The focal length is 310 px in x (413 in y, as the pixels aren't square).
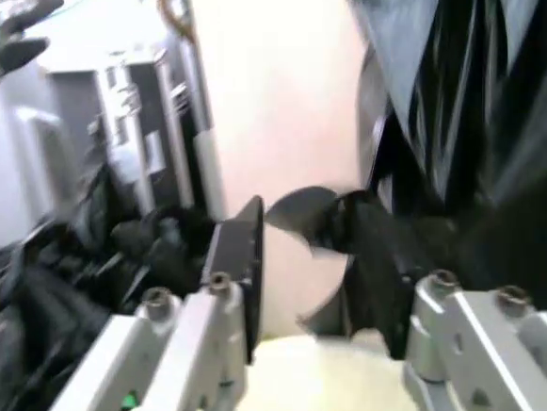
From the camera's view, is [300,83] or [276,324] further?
[276,324]

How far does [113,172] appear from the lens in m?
1.050

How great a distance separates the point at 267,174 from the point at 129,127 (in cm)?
67.4

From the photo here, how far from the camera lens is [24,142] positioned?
1273 millimetres

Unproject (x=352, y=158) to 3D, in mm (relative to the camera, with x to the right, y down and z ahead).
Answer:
(119, -52, 461)

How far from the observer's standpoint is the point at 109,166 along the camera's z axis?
3.458 feet

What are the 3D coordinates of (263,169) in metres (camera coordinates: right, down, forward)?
(-0.021, -0.055, 0.632)

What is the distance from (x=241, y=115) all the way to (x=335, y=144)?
25.5 centimetres

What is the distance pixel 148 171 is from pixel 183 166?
0.127 metres

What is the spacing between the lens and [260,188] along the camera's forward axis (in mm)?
649

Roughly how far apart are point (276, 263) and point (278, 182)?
0.136m

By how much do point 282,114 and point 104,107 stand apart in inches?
29.43

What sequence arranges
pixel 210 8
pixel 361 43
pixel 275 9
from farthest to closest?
pixel 210 8 > pixel 275 9 > pixel 361 43

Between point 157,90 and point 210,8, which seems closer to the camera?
point 210,8

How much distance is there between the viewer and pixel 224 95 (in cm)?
69.6

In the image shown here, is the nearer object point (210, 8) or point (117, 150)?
point (210, 8)

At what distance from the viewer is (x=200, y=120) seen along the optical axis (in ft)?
4.667

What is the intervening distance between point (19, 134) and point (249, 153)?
117.0cm

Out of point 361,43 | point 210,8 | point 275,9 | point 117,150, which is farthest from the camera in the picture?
point 117,150

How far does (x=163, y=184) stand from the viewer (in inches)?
44.62

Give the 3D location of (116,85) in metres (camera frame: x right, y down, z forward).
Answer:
(-0.528, -0.301, 1.031)

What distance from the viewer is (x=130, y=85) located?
3.454ft

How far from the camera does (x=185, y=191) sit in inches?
46.58
